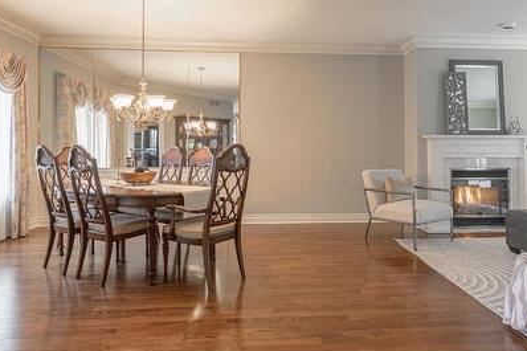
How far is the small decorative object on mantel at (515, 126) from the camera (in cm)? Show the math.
Edge pixels: (515, 116), (515, 135)
Real span: about 24.7 cm
Span in the image = 135 - 116 = 19 px
Focal length: about 440 px
Distance = focal length * real span / span in the image = 440 * 24.7 / 19 = 572.0 cm
